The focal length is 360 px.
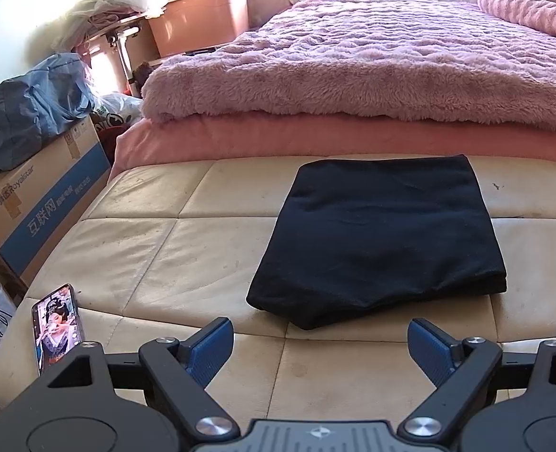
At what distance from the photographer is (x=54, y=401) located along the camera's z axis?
0.061 meters

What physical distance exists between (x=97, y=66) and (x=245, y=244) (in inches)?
60.70

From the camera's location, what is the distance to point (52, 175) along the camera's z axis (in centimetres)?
106.9

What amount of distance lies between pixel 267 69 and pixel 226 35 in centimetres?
144.0

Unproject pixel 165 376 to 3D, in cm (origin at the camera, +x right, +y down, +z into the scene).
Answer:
(-2.8, 3.6, 7.8)

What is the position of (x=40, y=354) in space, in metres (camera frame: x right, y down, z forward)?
(-0.271, 0.137, 0.314)

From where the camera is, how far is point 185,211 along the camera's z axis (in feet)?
1.625

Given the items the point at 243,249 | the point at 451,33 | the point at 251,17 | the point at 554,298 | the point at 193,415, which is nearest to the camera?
the point at 193,415

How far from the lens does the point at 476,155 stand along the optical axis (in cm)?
49.0

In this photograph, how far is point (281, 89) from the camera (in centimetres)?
57.4

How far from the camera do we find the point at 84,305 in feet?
1.267

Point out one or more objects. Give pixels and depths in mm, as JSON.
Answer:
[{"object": "pink fuzzy blanket", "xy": [413, 64], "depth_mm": 520}, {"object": "cream tufted bench", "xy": [175, 245], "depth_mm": 443}, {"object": "phone", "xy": [57, 326], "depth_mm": 341}, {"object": "cardboard box", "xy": [33, 216], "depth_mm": 982}]

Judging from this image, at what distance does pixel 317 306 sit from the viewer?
0.294 meters

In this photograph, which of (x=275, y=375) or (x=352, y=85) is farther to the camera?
(x=352, y=85)

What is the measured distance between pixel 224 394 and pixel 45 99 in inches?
47.39

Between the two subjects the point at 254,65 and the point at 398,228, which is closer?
the point at 398,228

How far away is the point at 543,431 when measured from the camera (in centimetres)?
4.5

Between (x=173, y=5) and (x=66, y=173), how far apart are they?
114.0cm
